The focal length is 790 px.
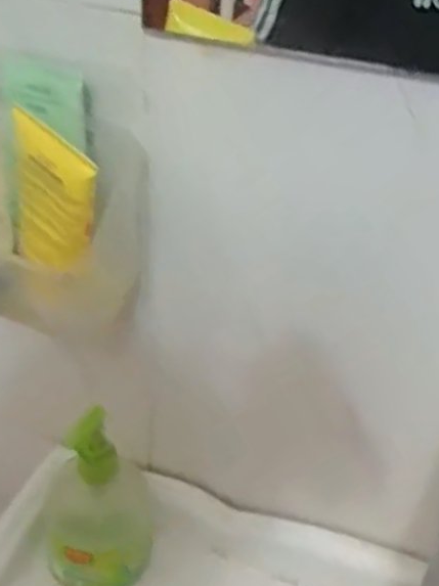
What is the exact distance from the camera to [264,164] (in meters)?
0.501

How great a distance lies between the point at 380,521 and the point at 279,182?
0.283m

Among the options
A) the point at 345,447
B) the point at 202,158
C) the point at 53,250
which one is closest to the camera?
the point at 53,250

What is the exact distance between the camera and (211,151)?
0.500 meters

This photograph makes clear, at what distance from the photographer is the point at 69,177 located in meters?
0.402

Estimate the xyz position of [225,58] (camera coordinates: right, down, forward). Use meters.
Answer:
(0.003, -0.130, 0.449)

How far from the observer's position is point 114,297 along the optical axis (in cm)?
57.1

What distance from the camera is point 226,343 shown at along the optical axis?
59.5 centimetres

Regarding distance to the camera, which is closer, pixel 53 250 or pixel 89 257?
pixel 53 250

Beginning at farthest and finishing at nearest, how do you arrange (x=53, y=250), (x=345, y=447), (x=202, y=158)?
(x=345, y=447), (x=202, y=158), (x=53, y=250)

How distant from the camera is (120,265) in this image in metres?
0.556

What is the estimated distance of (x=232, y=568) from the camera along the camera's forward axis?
0.653 metres

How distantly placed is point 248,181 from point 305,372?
161mm

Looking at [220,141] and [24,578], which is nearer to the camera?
[220,141]

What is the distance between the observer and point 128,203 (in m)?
0.527

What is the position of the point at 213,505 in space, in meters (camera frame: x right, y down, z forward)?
(-0.005, 0.184, 0.668)

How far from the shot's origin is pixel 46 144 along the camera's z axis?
15.64 inches

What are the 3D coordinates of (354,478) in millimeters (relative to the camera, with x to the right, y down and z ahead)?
(106, 146, 616)

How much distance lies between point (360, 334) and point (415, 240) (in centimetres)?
9.0

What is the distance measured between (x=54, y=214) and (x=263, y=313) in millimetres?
203

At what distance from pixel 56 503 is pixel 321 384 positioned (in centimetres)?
23.8

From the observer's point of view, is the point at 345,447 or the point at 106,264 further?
the point at 345,447

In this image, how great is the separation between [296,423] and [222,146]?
0.237 metres
